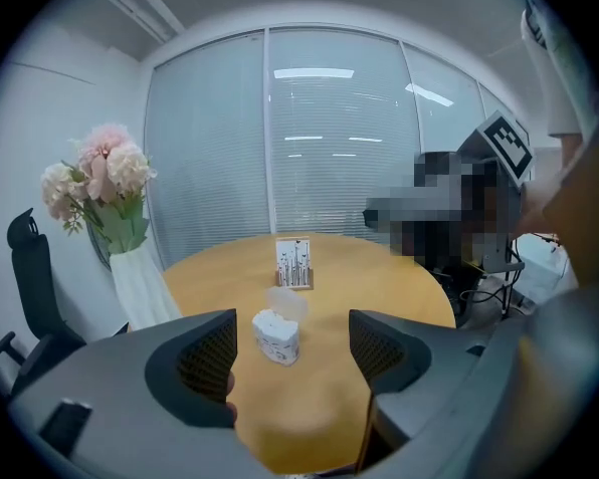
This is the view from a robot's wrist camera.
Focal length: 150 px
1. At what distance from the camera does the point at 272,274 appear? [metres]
The point at 272,274 has a depth from the camera of 0.482 metres.
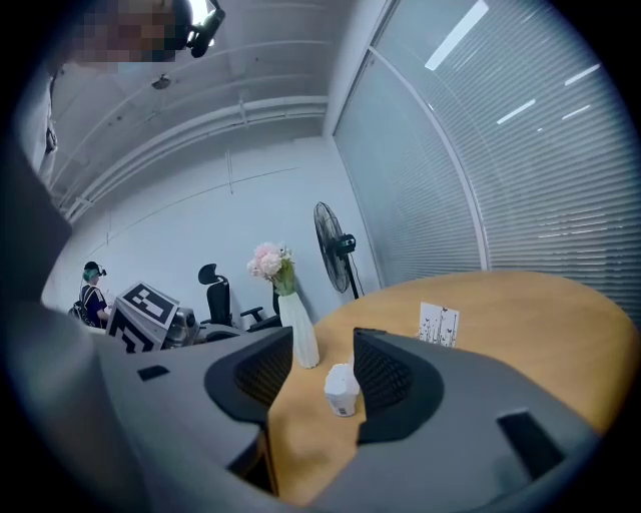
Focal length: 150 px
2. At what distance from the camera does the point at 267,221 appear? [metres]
The point at 267,221 has a depth from the camera of 1.627 metres.
